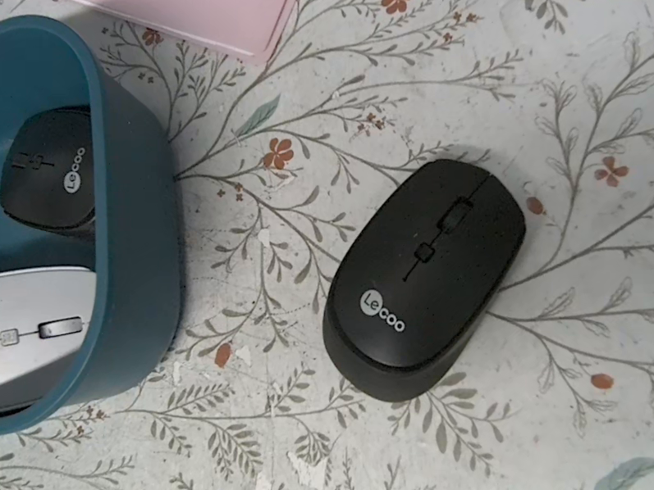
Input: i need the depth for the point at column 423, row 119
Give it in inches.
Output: 10.0 in
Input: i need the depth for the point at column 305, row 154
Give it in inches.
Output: 10.7 in
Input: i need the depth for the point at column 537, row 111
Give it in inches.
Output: 9.2 in
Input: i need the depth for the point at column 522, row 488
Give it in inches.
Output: 8.2 in
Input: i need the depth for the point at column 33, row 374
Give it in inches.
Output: 10.4 in
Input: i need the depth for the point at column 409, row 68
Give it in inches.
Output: 10.2 in
